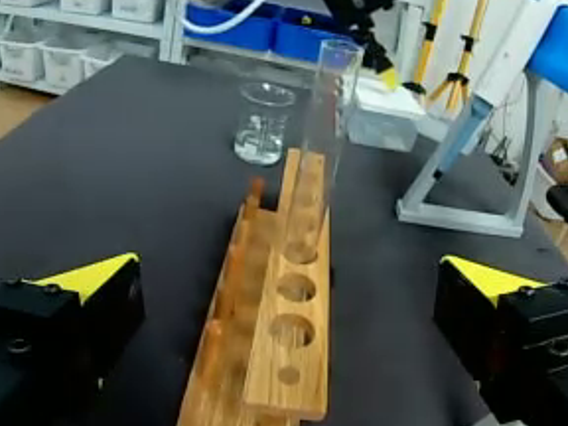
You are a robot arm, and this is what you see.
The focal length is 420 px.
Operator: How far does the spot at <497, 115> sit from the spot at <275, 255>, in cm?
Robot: I get 266 cm.
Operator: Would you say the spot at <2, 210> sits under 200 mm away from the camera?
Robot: no
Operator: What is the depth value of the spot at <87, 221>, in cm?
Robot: The depth is 35 cm.
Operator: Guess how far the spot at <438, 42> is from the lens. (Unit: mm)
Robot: 2205 mm from the camera.
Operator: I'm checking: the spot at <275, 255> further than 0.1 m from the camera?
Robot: yes
